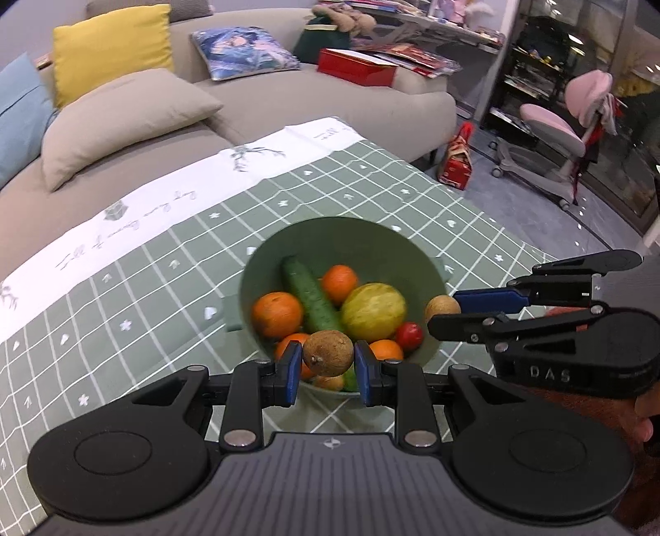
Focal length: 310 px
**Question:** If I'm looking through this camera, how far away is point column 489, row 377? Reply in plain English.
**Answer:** The depth of point column 489, row 377 is 0.090 m.

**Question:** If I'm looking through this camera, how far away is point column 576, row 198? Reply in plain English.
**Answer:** The depth of point column 576, row 198 is 1.518 m.

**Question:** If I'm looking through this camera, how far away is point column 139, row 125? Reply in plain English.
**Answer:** The depth of point column 139, row 125 is 0.516 m.

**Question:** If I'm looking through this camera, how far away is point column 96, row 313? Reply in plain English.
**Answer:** The depth of point column 96, row 313 is 0.308 m.

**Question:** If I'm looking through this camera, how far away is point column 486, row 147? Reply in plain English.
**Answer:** The depth of point column 486, row 147 is 1.715 m.

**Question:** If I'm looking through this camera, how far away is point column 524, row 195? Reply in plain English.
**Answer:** The depth of point column 524, row 195 is 1.388 m.

